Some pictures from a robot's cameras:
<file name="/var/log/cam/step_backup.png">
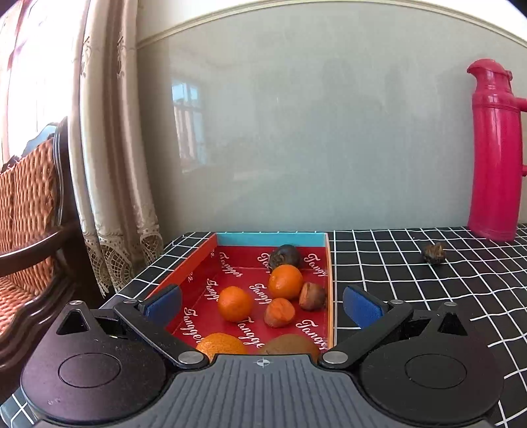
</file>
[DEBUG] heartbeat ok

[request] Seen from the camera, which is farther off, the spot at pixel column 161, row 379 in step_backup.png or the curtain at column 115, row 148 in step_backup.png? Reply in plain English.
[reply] The more distant is the curtain at column 115, row 148 in step_backup.png.
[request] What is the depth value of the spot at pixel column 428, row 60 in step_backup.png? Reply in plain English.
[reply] Its depth is about 0.366 m.
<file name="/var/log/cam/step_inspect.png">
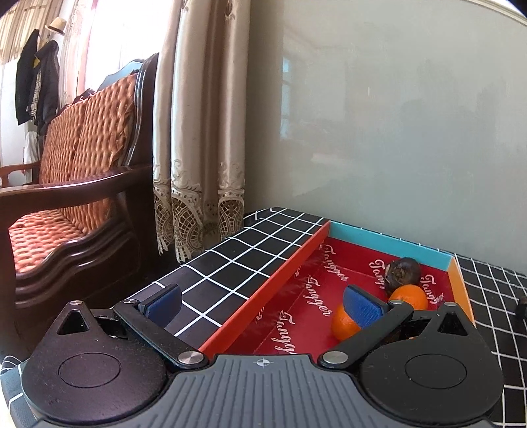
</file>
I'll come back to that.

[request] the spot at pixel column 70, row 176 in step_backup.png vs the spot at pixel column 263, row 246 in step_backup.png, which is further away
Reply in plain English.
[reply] The spot at pixel column 70, row 176 in step_backup.png, I'd say.
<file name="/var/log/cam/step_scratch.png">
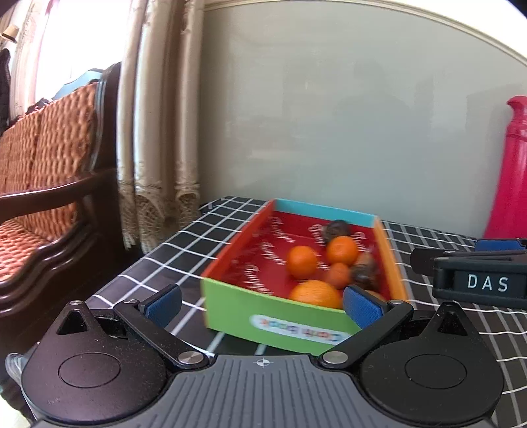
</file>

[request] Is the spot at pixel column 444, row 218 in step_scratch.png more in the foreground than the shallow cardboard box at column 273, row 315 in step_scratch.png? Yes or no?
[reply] no
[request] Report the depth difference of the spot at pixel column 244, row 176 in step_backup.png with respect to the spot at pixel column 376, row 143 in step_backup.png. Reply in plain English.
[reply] 0.090 m.
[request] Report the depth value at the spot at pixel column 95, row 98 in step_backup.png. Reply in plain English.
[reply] Its depth is about 0.414 m.
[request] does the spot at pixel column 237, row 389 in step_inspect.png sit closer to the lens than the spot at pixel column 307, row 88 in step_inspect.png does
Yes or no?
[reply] yes
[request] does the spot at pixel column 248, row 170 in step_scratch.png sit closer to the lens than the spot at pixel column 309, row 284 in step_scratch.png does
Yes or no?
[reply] no
